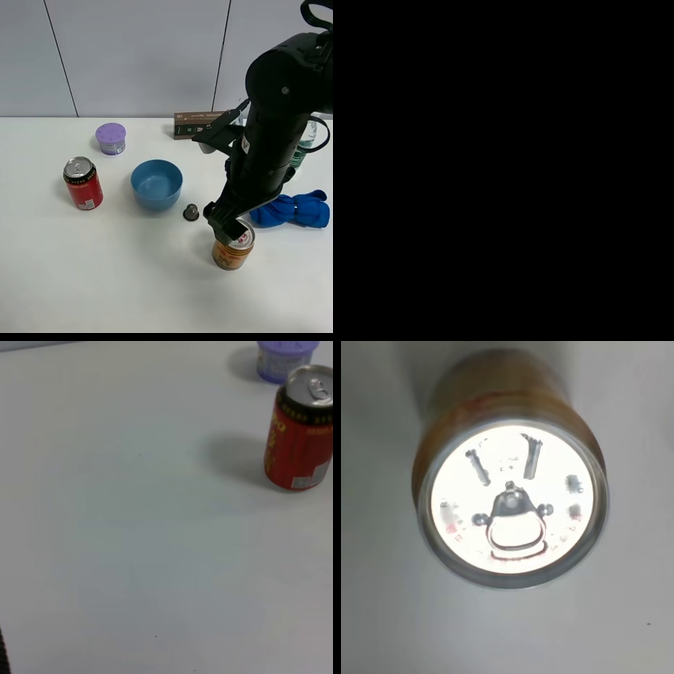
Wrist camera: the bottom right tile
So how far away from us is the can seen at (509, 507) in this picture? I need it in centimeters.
I'd estimate 18cm.
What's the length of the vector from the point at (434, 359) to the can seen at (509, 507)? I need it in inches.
It's about 4in.
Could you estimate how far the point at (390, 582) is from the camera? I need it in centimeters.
29cm or so.
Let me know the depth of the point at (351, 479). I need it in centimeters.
Roughly 27cm.
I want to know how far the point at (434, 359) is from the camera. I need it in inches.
The point at (434, 359) sits about 10in away.
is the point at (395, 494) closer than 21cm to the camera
no
